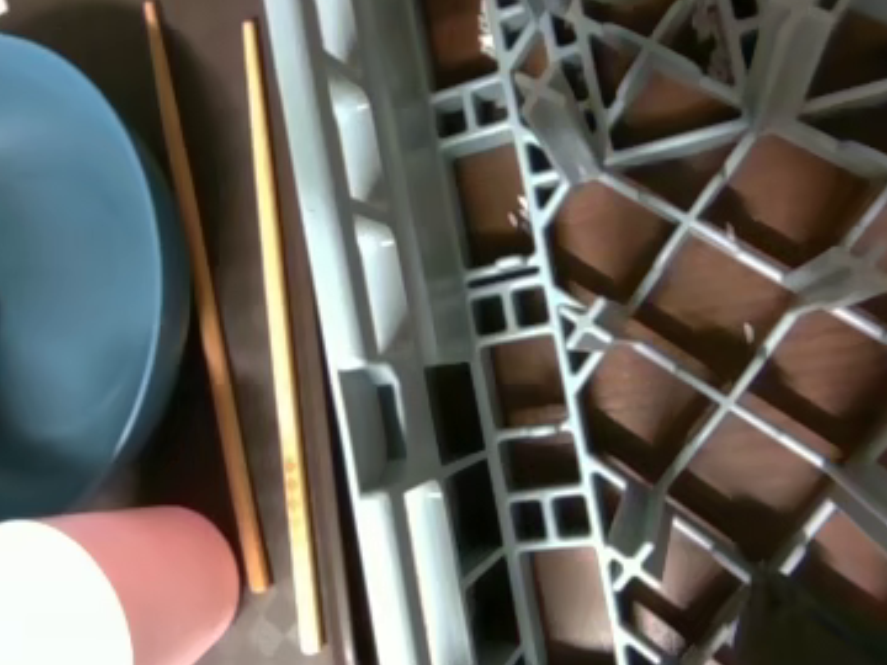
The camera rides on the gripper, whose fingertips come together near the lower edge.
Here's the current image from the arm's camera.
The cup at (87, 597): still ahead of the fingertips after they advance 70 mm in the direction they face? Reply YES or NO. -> YES.
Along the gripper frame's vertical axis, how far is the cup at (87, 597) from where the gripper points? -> Down: 95 mm.
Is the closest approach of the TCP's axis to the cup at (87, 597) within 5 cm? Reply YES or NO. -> NO.
